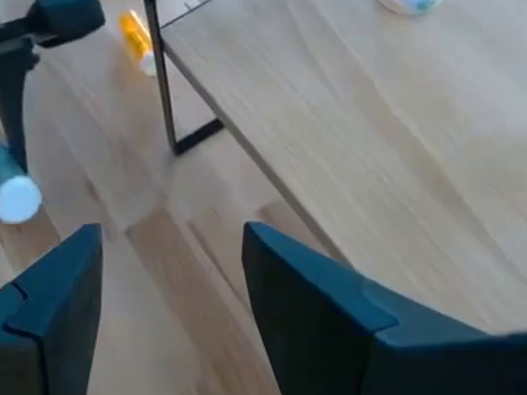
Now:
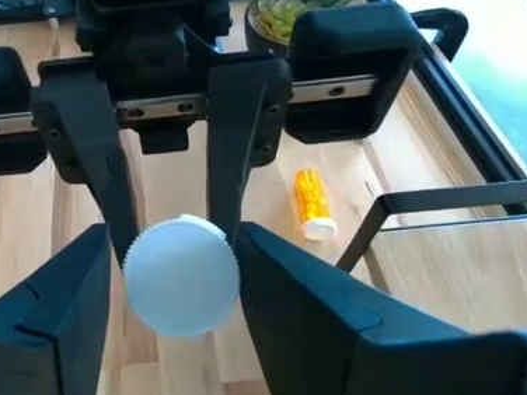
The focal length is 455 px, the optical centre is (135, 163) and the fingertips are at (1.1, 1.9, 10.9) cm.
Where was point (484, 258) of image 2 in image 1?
[260, 9]
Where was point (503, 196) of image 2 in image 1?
out of view
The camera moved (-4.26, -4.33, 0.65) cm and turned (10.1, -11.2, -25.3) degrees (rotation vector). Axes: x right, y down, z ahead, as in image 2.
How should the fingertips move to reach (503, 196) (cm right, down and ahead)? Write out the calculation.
In image 1: out of view, so can't triangulate
Depth by eye ≈ 21.1 cm
Right of the camera ≈ 17.3 cm
Down from the camera ≈ 1.6 cm
From the fingertips = (right, down, depth) − fingertips = (17.3, 1.6, 21.1) − (1.1, 1.9, 10.9) = (16.2, -0.3, 10.2) cm
Would the fingertips close on that exact spot? no
